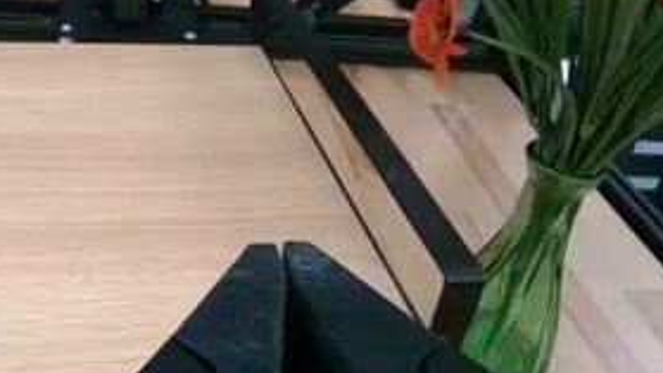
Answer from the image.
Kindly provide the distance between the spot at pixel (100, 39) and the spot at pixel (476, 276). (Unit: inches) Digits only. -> 20.3
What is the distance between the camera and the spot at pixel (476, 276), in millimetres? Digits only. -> 205
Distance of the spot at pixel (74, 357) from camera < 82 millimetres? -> no
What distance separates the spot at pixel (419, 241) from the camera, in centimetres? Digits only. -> 21.9
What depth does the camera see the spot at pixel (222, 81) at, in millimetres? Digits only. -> 332
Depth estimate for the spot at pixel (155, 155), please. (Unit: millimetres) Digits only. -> 276
